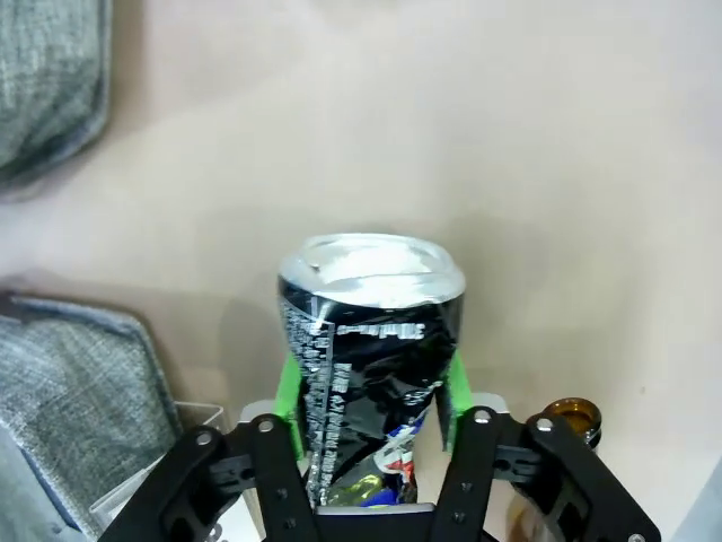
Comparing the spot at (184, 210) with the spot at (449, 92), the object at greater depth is the spot at (184, 210).
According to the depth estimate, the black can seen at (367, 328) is 4 in from the camera.
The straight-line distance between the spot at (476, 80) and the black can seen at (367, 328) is 4 in.
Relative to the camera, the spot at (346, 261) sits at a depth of 5 in.
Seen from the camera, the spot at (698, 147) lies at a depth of 5 in.
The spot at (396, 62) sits 5 in from the camera.
